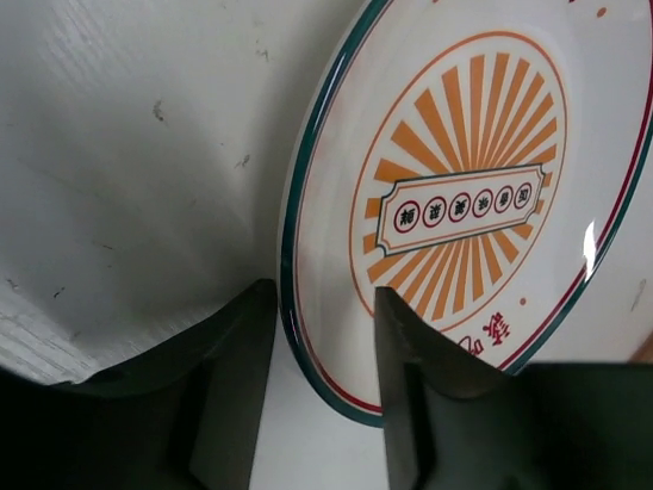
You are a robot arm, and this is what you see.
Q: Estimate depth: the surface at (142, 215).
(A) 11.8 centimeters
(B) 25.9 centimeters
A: (A) 11.8 centimeters
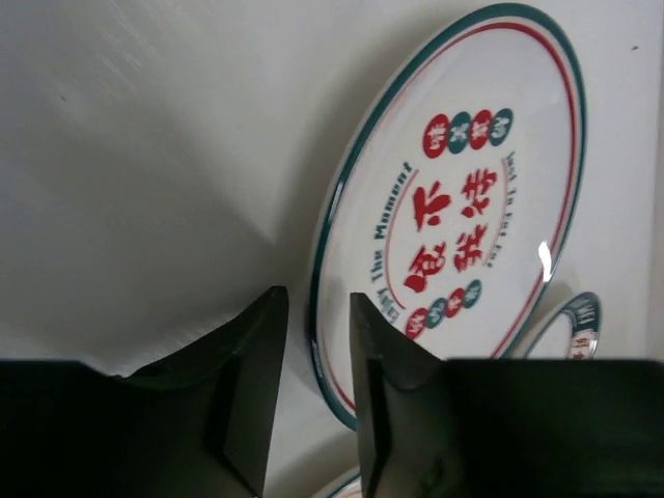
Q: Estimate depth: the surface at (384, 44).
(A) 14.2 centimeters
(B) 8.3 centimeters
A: (A) 14.2 centimeters
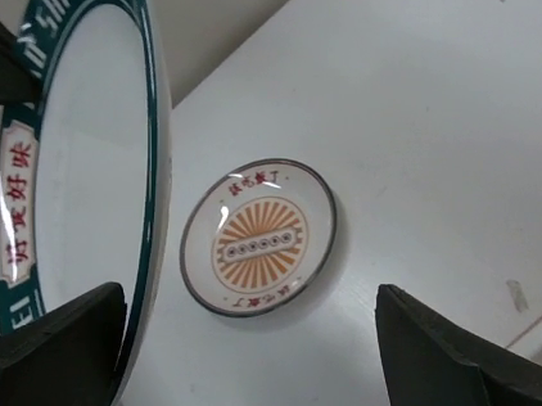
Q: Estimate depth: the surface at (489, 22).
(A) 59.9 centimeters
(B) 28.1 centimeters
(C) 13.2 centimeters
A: (A) 59.9 centimeters
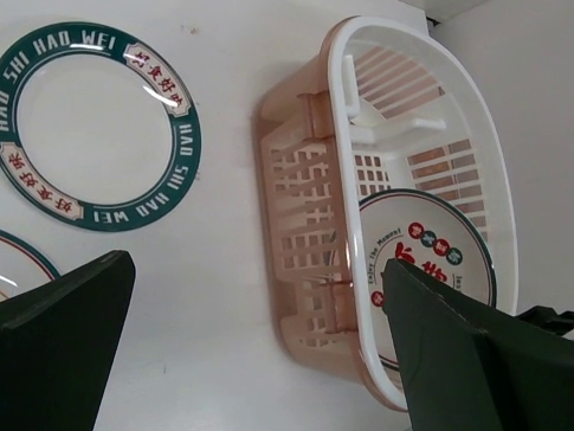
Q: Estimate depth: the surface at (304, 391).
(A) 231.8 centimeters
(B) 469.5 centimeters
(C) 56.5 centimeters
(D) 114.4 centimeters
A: (C) 56.5 centimeters
